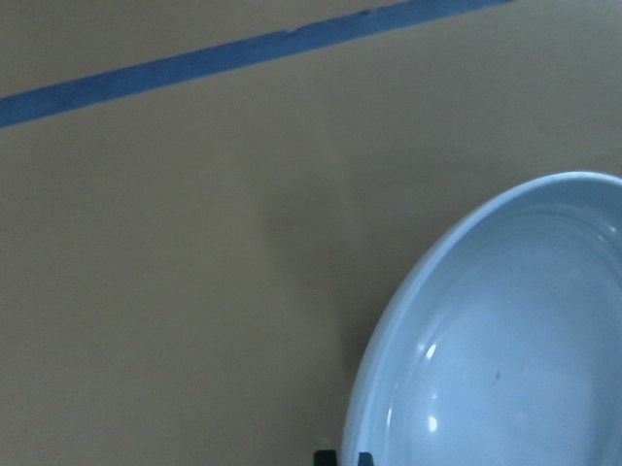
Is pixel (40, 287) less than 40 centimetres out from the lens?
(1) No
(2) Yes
2
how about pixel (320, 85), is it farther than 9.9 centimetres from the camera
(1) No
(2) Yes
2
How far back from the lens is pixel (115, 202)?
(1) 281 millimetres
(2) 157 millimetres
2
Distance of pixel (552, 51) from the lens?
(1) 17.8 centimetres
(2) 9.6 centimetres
1
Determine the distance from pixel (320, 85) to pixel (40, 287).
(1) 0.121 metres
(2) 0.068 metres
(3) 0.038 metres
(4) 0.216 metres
1
